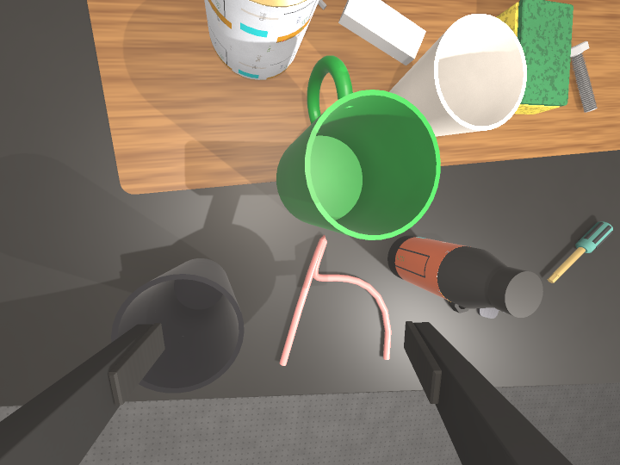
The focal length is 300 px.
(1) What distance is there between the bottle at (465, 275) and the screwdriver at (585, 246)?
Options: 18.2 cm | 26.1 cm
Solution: 26.1 cm
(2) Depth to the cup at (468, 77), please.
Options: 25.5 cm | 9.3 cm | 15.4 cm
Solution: 25.5 cm
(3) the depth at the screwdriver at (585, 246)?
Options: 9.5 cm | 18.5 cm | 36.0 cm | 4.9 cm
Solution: 36.0 cm
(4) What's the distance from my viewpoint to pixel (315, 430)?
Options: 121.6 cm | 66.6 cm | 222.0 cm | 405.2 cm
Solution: 121.6 cm
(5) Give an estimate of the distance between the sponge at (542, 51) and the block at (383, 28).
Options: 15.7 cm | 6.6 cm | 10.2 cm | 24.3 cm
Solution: 15.7 cm
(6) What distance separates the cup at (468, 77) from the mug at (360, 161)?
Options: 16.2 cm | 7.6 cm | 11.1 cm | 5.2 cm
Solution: 11.1 cm
